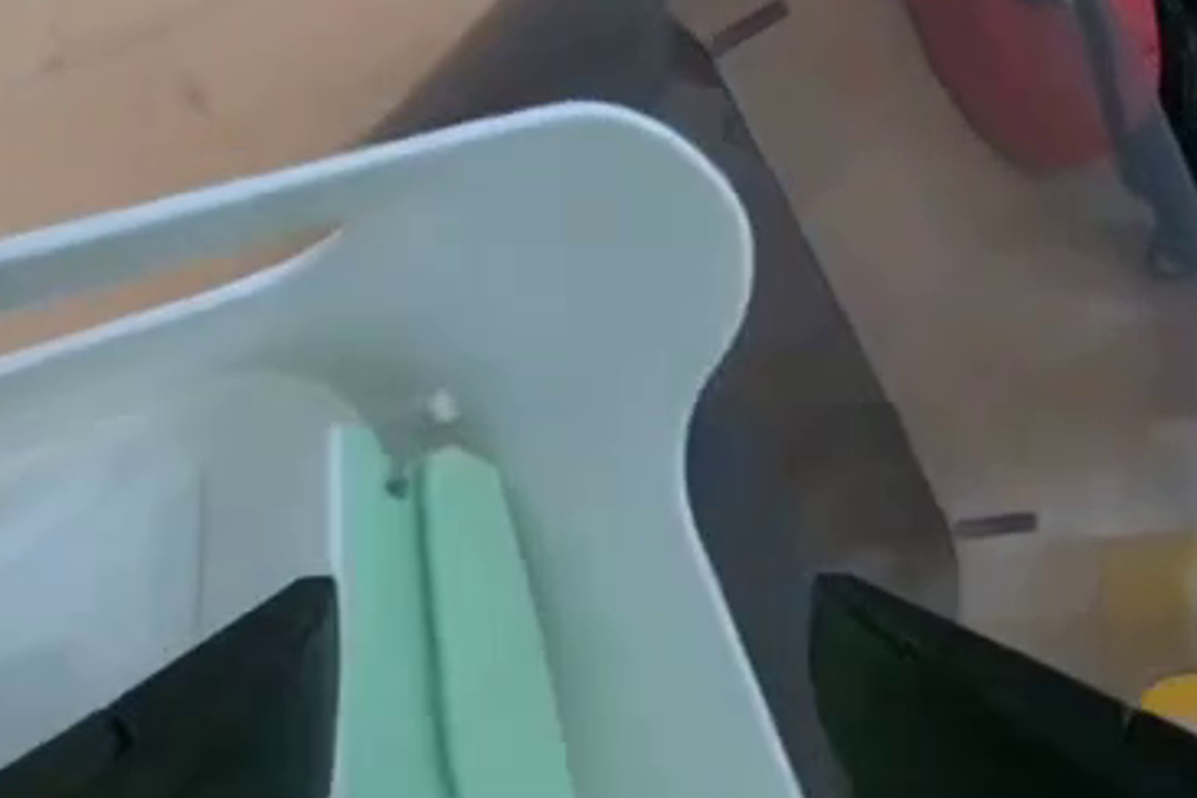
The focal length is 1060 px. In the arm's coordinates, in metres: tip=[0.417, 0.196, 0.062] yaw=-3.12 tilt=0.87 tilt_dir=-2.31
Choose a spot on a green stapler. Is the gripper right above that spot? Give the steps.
Green stapler: pixel (459, 685)
Spot straight below the gripper: (487, 616)
Offset right in the picture ≈ -0.005 m
Offset up in the picture ≈ -0.008 m
Picture right, in the arm's axes = (cos(yaw), sin(yaw)) = (cos(-3.12), sin(-3.12)) = (-1.000, -0.022)
Picture up, in the arm's axes = (-sin(yaw), cos(yaw)) = (0.022, -1.000)
Move = offset right × picture right + offset up × picture up = -0.005 × (-1.000, -0.022) + (-0.008) × (0.022, -1.000) = (0.005, 0.008) m
Target = tip + move = (0.417, 0.196) + (0.005, 0.008) = (0.422, 0.204) m
Distance to move = √(0.005² + 0.008²) = 0.009 m
Lined up (within 0.02 m)? 0.009 < 0.02, so yes
